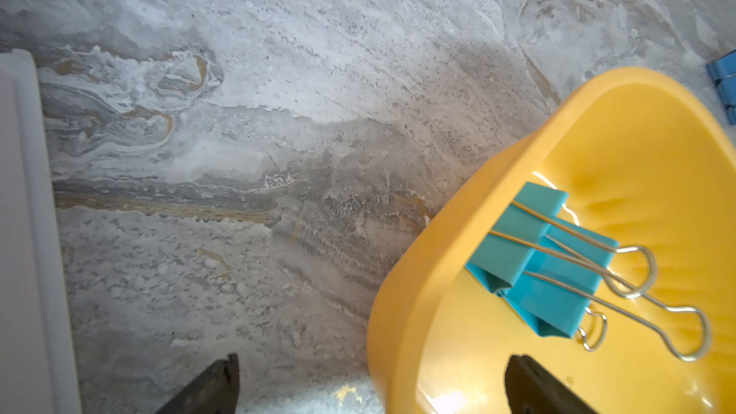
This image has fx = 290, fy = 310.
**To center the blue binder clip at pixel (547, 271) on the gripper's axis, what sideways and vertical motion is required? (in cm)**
7.7 cm to the right and 0.4 cm up

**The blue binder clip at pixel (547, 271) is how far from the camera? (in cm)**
12.8 cm

